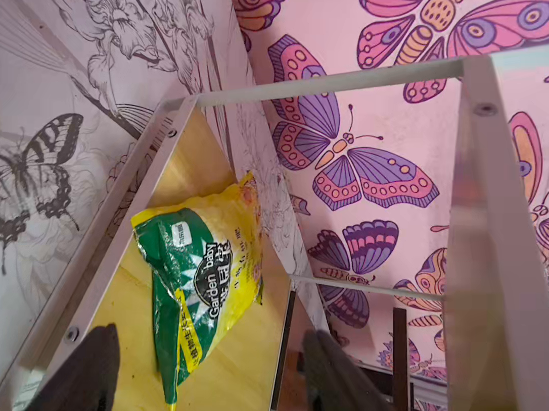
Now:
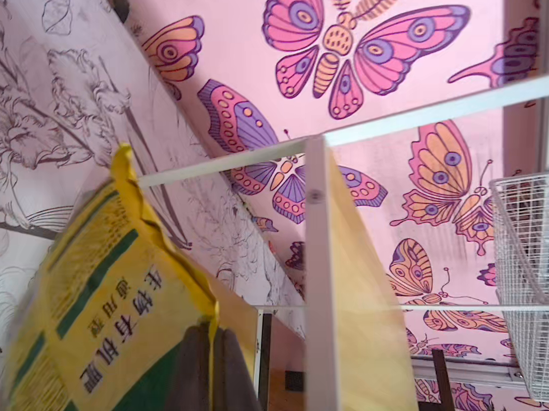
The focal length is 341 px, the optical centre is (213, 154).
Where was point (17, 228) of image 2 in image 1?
[108, 113]
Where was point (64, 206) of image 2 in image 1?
[147, 109]
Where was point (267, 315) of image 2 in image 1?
[293, 292]
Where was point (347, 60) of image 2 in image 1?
[441, 38]
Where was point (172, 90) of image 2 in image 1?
[245, 38]
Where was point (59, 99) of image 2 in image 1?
[157, 0]
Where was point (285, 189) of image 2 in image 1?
[331, 170]
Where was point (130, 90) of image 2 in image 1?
[214, 19]
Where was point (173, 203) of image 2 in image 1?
[232, 148]
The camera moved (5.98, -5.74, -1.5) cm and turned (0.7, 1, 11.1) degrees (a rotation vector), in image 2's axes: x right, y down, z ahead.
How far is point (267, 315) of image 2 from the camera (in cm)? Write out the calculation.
In image 1: (293, 292)
Lens distortion: small, but non-square pixels can throw off triangulation
Depth ~ 52.9 cm
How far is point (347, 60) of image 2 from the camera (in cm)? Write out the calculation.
In image 1: (441, 38)
Lens distortion: small, but non-square pixels can throw off triangulation
Depth ~ 38.5 cm
